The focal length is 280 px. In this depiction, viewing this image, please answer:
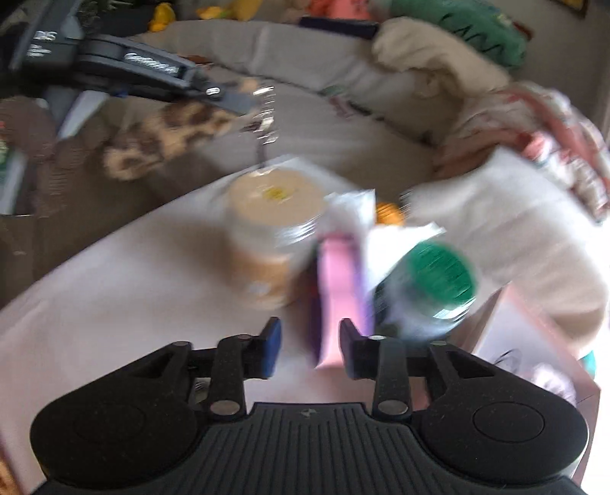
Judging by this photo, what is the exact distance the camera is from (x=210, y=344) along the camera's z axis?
0.729 ft

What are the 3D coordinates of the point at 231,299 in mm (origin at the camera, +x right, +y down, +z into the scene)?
(-71, 39, 255)

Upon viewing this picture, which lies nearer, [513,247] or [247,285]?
[247,285]

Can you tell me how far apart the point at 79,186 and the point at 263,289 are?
54.23 inches

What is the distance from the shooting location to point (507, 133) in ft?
1.30

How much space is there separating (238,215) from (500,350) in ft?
0.95

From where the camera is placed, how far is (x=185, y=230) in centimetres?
30.3

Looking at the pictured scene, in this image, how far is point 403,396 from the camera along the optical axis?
6.0 cm

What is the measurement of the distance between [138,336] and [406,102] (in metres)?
0.92

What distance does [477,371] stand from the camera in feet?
0.23

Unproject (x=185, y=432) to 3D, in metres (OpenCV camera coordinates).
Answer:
(-0.024, 0.034, 0.044)

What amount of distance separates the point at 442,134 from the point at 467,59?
262 mm

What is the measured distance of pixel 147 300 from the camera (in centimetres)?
23.6

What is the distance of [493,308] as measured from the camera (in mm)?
210

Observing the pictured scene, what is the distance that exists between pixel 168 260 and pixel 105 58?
20.9 cm

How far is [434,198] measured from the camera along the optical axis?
300 mm

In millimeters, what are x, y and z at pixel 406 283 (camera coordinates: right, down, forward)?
(72, 19, 199)

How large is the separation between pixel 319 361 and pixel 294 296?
0.222 ft

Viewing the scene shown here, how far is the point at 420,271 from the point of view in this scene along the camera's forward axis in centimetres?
20.4

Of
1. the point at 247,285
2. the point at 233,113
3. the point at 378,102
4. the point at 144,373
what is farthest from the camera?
the point at 378,102

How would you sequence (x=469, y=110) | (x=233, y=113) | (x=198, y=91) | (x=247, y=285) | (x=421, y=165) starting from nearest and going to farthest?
(x=198, y=91) → (x=233, y=113) → (x=247, y=285) → (x=469, y=110) → (x=421, y=165)

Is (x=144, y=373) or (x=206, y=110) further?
(x=206, y=110)

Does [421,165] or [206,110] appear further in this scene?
[421,165]
